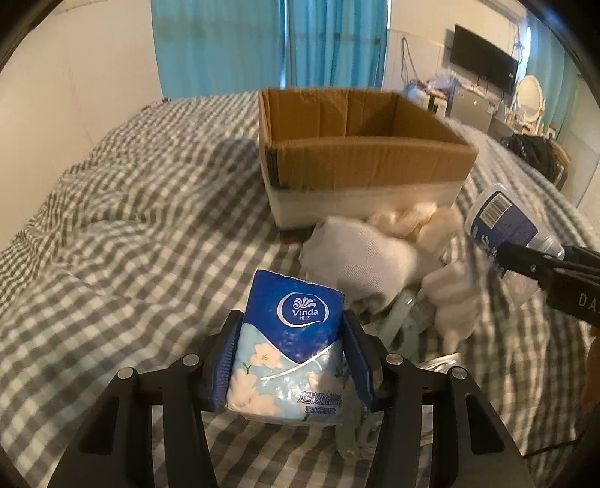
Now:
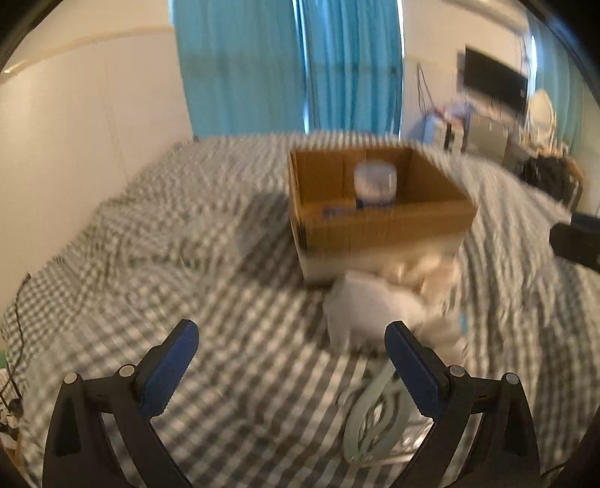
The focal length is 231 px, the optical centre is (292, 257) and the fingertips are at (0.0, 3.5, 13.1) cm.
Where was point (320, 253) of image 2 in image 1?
[297, 192]
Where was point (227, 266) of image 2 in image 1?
[186, 215]
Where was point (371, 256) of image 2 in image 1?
[358, 199]
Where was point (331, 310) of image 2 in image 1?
[311, 261]
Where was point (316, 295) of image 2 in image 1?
[292, 246]
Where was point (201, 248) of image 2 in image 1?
[159, 199]
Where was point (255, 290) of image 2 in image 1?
[217, 242]
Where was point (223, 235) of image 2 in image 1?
[184, 183]
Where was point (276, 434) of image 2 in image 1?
[244, 426]
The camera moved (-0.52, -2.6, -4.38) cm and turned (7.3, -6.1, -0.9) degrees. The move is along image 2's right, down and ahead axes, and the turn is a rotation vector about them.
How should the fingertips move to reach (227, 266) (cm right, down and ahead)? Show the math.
In image 1: (186, 215)
Lens distortion: too large to triangulate
Estimated depth ~ 27.5 cm
Right of the camera ~ -7.9 cm
Down from the camera ~ 1.1 cm
From the fingertips = (right, down, depth) - fingertips = (-7.9, 1.1, 27.5) - (0.0, 3.5, 13.1) = (-7.9, -2.4, 14.4) cm
Between the fingers? no
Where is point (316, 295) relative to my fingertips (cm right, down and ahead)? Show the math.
In image 1: (292, 246)
Lens distortion: small
Corrected for the turn = (292, 246) rotated by (-7.3, 6.1, 0.9) degrees = (317, 276)
Disparity in y = 276 - 295 = -19 px
Pixels from centre = 276 - 257 = 19 px
Depth = (focal length * move down - pixels from centre * move ahead) / disparity = (231 * (-2.6) - 19 * (-4.38)) / (-19) = (-600.6 - (-83.22)) / (-19) = -517.38 / (-19) = 27.2 cm
Right of the camera = (x - centre x) * depth / focal length = (316 - 292) * 27.2 / 231 = 2.8 cm
Down from the camera = (y - centre y) * depth / focal length = (295 - 257) * 27.2 / 231 = 4.5 cm
From the fingertips = (right, down, depth) - fingertips = (2.8, 4.5, 27.2) - (0.0, 3.5, 13.1) = (2.8, 1.0, 14.1) cm
Between the fingers? no
